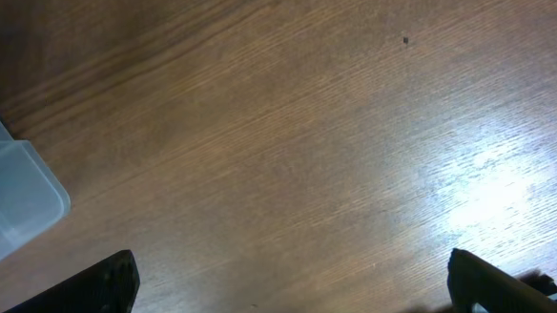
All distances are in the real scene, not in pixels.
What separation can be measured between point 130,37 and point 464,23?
26.8 centimetres

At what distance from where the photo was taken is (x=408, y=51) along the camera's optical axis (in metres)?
0.245

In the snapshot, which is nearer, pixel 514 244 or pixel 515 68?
pixel 515 68

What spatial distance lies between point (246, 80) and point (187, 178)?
3.95 inches

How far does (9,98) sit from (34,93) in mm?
24

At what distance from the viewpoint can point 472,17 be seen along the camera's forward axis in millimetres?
237

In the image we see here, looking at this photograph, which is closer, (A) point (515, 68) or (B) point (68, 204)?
(A) point (515, 68)

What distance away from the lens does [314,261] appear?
0.939ft

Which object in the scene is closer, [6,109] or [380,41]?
[380,41]

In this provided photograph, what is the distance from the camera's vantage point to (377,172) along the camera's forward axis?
0.266 m

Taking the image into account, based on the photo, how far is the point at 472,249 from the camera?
0.276 m

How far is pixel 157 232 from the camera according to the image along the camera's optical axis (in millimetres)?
287

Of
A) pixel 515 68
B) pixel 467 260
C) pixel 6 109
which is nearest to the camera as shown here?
pixel 467 260

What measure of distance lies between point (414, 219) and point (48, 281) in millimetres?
352

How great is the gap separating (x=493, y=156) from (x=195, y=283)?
29.2 cm

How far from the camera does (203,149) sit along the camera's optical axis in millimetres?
269

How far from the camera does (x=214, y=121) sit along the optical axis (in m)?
0.264

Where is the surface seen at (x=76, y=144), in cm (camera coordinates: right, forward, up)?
(-17.7, 27.4, 1.0)

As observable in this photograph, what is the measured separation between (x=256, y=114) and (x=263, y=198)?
74 mm

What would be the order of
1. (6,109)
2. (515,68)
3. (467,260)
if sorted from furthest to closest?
(6,109) → (515,68) → (467,260)

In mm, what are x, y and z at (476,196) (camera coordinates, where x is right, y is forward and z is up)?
(174, 266, -35)

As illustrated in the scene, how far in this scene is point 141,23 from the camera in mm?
251

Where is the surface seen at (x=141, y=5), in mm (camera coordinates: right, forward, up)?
(-109, 248, 121)
